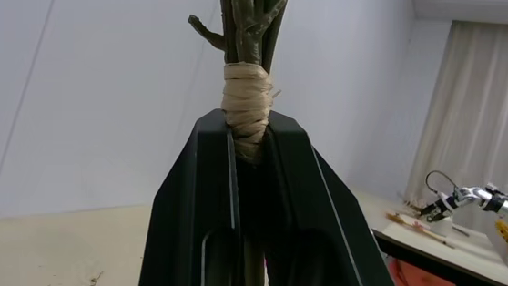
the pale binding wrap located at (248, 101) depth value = 81 millimeters
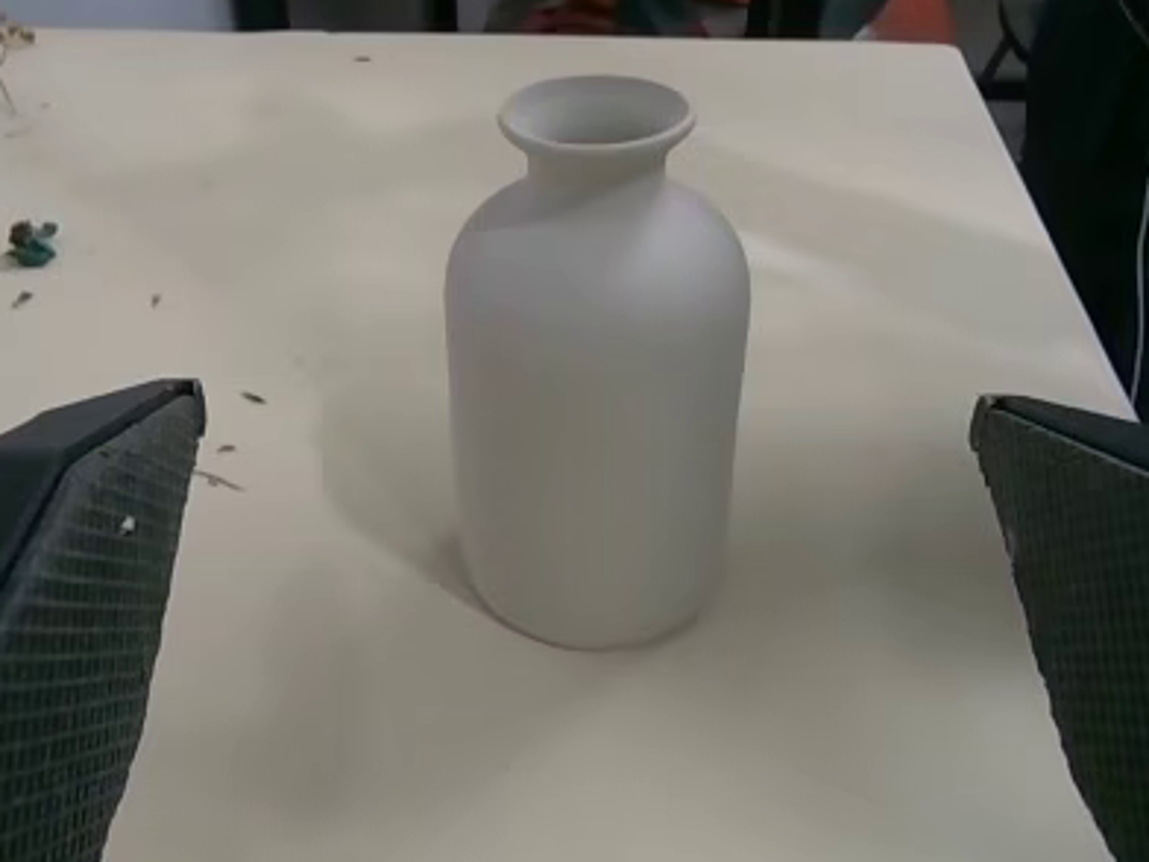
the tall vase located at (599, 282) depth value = 253 millimeters
